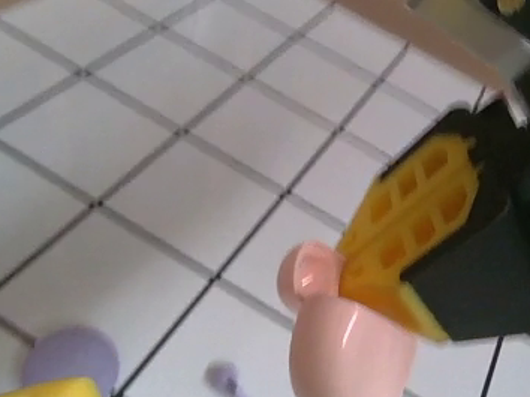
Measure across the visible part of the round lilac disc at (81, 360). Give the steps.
Physical span ≈ 4.7 cm
Endpoints: (30, 352), (118, 367)
Span in pixels = √((118 − 30)² + (367 − 352)²) = 89 px
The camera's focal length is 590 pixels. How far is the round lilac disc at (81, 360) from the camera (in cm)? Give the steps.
Depth = focal length × physical span ÷ span in pixels = 590 × 4.7 ÷ 89 = 31.2 cm
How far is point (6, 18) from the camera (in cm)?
50.7
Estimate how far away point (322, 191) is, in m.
0.490
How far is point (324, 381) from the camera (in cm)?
15.6
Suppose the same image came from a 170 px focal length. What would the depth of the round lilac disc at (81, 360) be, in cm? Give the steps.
Depth = focal length × physical span ÷ span in pixels = 170 × 4.7 ÷ 89 = 9.0 cm
